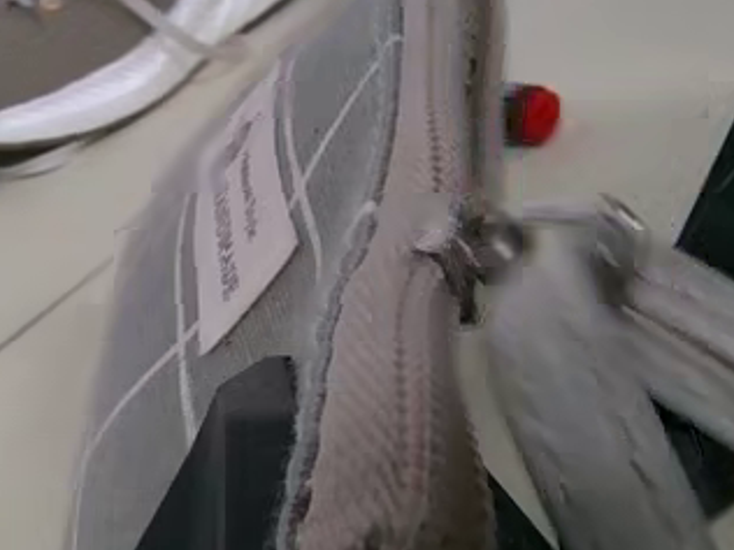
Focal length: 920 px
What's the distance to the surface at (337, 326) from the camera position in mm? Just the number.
68

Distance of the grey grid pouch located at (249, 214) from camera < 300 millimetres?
Yes

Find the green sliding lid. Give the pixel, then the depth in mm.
Can't see any green sliding lid

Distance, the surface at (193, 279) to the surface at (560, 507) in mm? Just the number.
73

